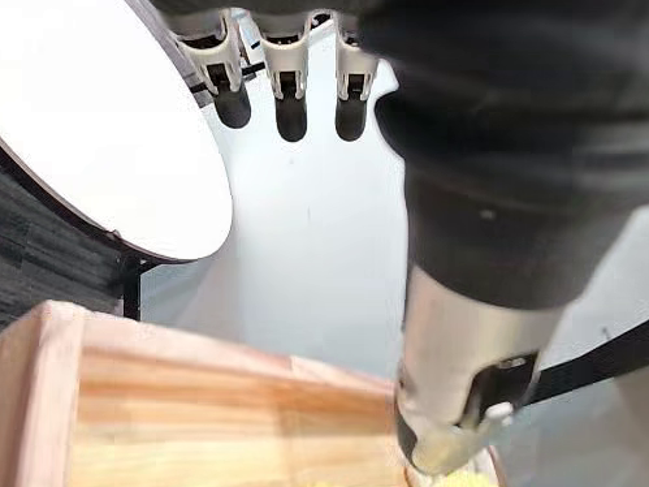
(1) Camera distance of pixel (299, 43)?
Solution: about 152 millimetres
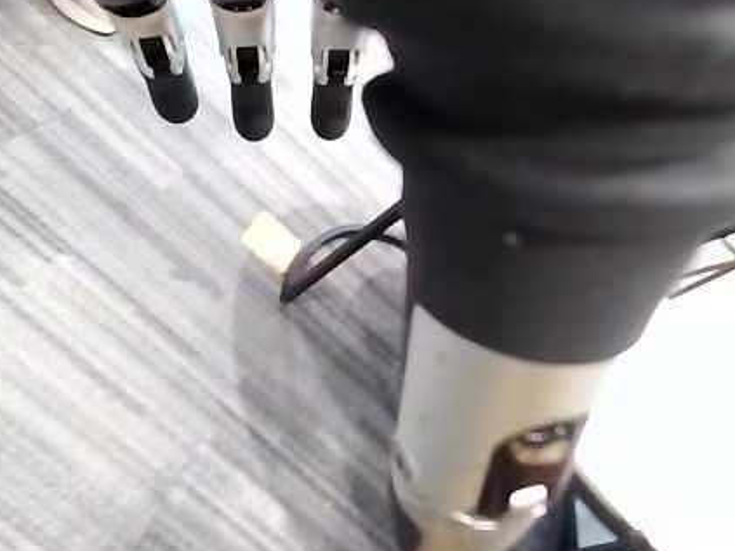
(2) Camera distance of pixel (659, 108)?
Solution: about 61 millimetres
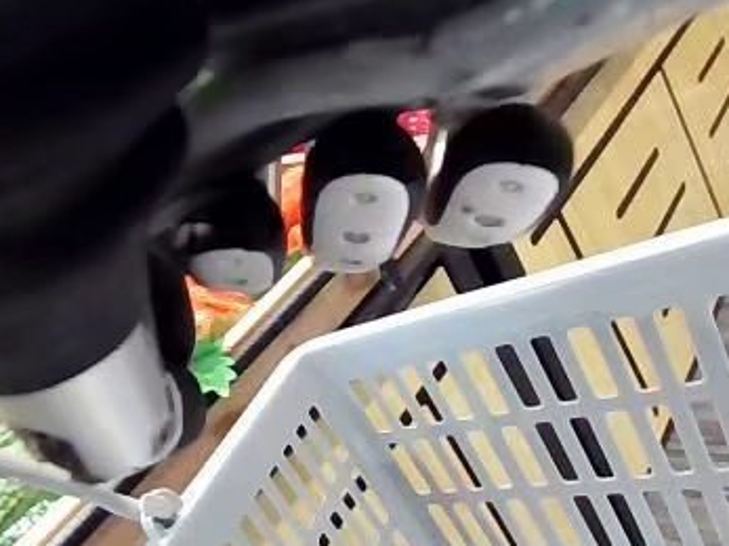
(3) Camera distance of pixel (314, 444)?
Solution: about 287 millimetres
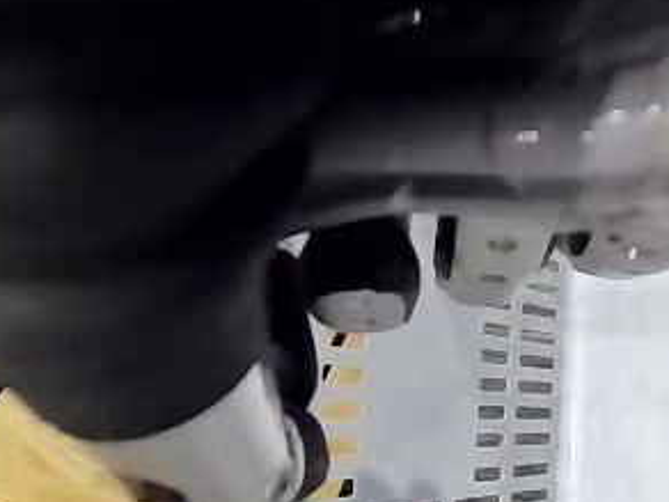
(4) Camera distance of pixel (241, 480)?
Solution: about 91 millimetres
